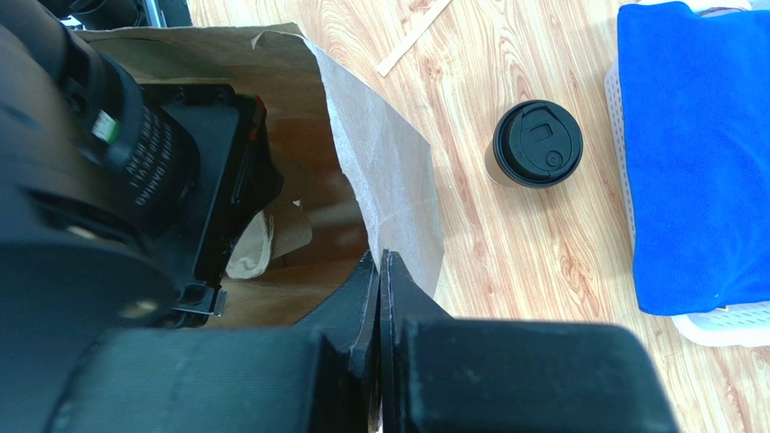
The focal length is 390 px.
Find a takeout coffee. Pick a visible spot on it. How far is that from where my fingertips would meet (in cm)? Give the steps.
Where the fingertips would meet: pixel (378, 259), depth ≈ 14.9 cm
Takeout coffee: pixel (535, 145), depth ≈ 37.5 cm
Ahead = object depth − fingertip depth = 37.5 − 14.9 = 22.6 cm
Right of the fingertips ≈ 15.2 cm
Down from the fingertips ≈ -8.5 cm
Total distance = √(ahead² + right² + down²) = √(22.6² + 15.2² + (-8.5)²) = 28.5 cm
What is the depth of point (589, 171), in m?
0.480
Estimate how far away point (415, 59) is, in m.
0.487
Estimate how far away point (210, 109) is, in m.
0.156
